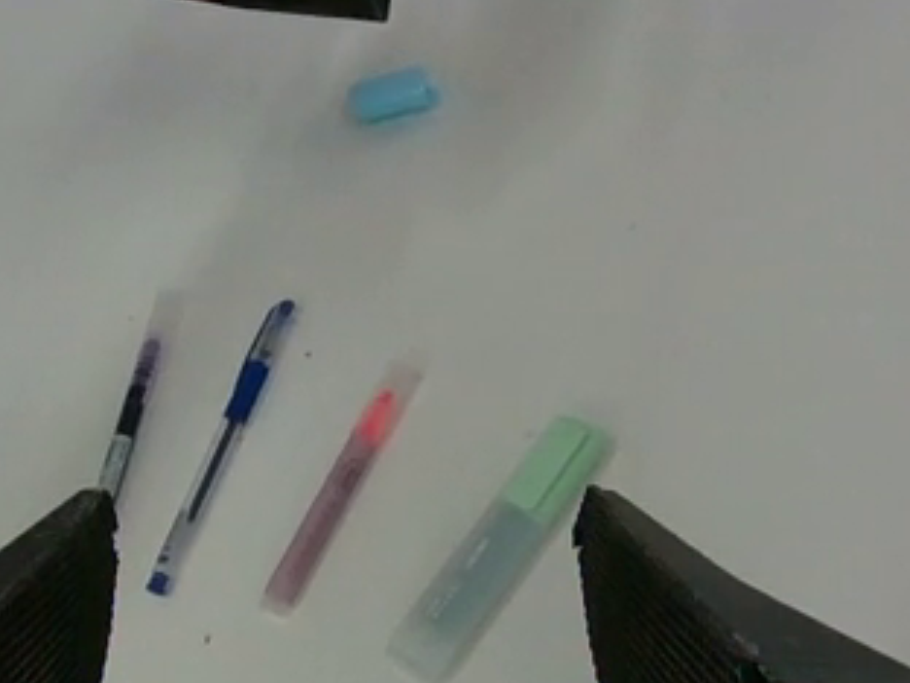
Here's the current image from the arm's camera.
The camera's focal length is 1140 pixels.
> Between the blue marker at (261, 357) and the pale green marker at (482, 576), which has the larger pixel column number, counting from the image's left edge: the pale green marker at (482, 576) or the blue marker at (261, 357)?
the pale green marker
> Would pulling the blue marker at (261, 357) to the left bring it closer to the centre of the photo?
no
